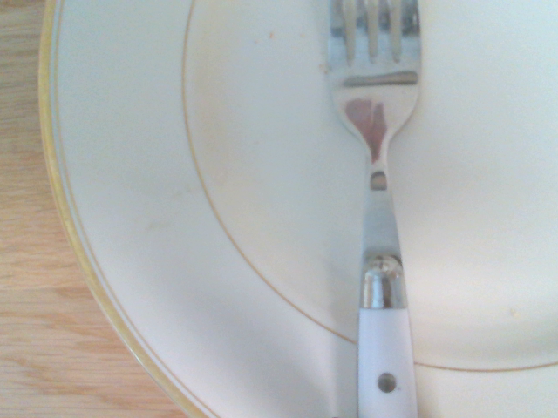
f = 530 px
### How far from the point at (423, 223) is the point at (414, 301)? In centimetres, please.
2.5 centimeters

### What's the depth of the point at (128, 117) in this frame? In centimetres, please.
16.4 centimeters

### Would the point at (423, 223) be more than 10 centimeters from the camera in this shot? True or false?
True

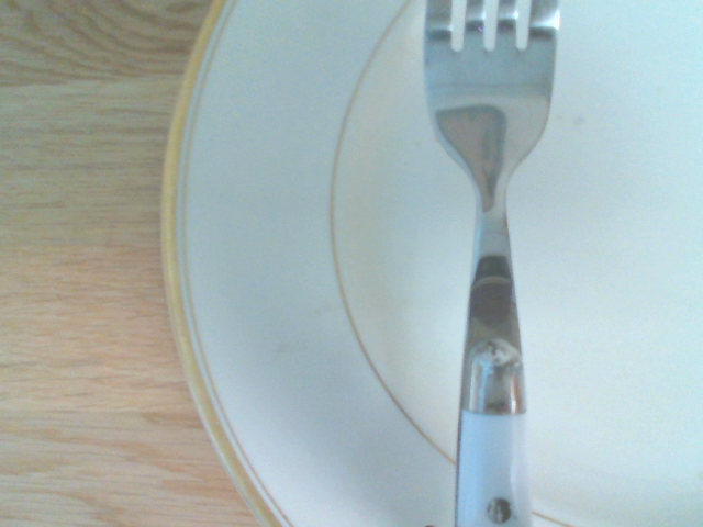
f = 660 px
### How far from the point at (71, 53) is the point at (550, 239)? In centimetres, please.
15.5 centimeters

### What's the depth of the point at (380, 295) in this frame? In centimetres, please.
18.0 centimeters

### Would the point at (35, 425) be more than 51 centimeters from the camera in this shot? True or false?
False

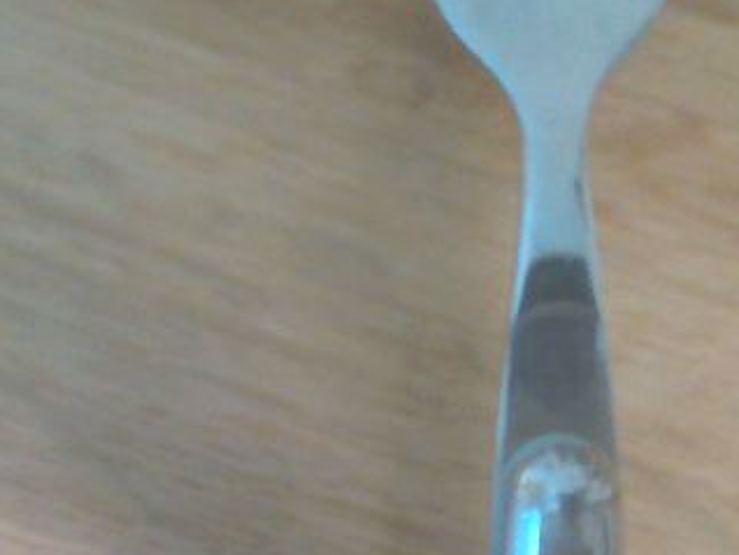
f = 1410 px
### How far from the point at (194, 277) is the point at (733, 159)? In centimetres, please.
6.0 centimeters

### What's the depth of the point at (312, 56) in this frame? In centimetres, please.
15.2 centimeters

### Would the point at (379, 210) be more than 30 centimeters from the camera in this shot? True or false?
False

